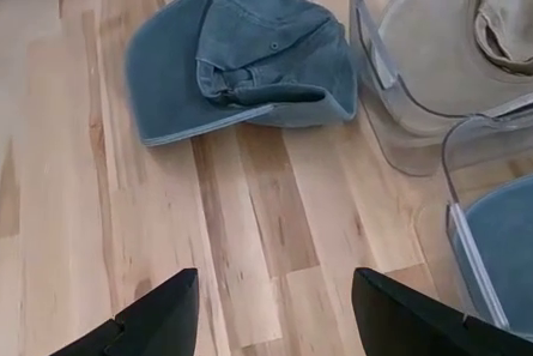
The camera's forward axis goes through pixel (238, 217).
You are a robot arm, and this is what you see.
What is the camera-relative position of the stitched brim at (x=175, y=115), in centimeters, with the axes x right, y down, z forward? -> [-6.9, -9.9, 38.2]
